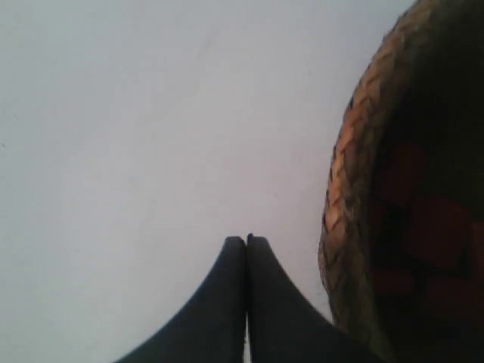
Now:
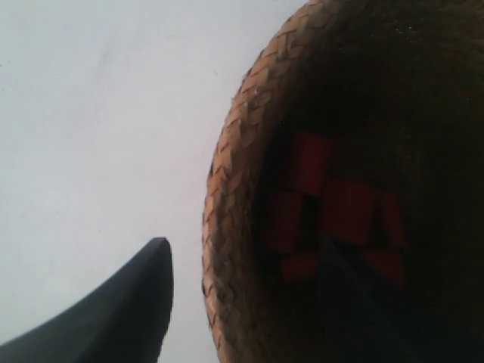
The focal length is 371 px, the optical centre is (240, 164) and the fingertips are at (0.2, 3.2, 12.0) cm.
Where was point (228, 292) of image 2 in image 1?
[356, 231]
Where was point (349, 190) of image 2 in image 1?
[443, 209]
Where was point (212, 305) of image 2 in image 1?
[335, 239]
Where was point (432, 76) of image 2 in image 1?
out of view
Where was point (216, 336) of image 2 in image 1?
[335, 276]
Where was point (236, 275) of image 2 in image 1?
[362, 219]
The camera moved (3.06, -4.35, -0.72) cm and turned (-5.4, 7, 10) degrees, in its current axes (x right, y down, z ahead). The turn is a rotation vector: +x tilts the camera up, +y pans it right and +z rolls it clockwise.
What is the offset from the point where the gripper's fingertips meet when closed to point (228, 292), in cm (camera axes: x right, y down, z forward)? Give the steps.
In image 1: (356, 231)
Lens distortion: small
With the camera's turn undone = (356, 231) rotated by (5.4, -7, -10) degrees = (314, 178)
Disparity in y = 178 − 292 = -114 px
Pixels from centre = 178 − 164 = 14 px
Depth = (focal length × move down − pixels from centre × move ahead) ÷ disparity = (371 × (-4.35) − 14 × (-0.72)) ÷ (-114) = (-1613.85 − (-10.08)) ÷ (-114) = -1603.77 ÷ (-114) = 14.1 cm
Right of the camera = (x − centre x) × depth ÷ focal length = (228 − 240) × 14.1 ÷ 371 = -0.5 cm
Down from the camera = (y − centre y) × depth ÷ focal length = (292 − 164) × 14.1 ÷ 371 = 4.9 cm
From the fingertips = (right, down, depth) − fingertips = (-0.5, 4.9, 14.1) − (0.2, 3.2, 12.0) = (-0.7, 1.7, 2.1) cm
Would the fingertips close on that exact spot? no
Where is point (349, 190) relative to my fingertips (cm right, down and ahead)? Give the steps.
In image 1: (443, 209)
Lens distortion: small
With the camera's turn undone = (443, 209) rotated by (5.4, -7, -10) degrees = (389, 142)
Disparity in y = 142 − 190 = -48 px
Pixels from centre = 142 − 164 = -22 px
Depth = (focal length × move down − pixels from centre × move ahead) ÷ disparity = (371 × (-4.35) − (-22) × (-0.72)) ÷ (-48) = (-1613.85 − 15.84) ÷ (-48) = -1629.69 ÷ (-48) = 34.0 cm
Right of the camera = (x − centre x) × depth ÷ focal length = (349 − 240) × 34.0 ÷ 371 = 10.0 cm
Down from the camera = (y − centre y) × depth ÷ focal length = (190 − 164) × 34.0 ÷ 371 = 2.4 cm
From the fingertips = (right, down, depth) − fingertips = (10.0, 2.4, 34.0) − (0.2, 3.2, 12.0) = (9.8, -0.8, 22.0) cm
Would the fingertips close on that exact spot? no
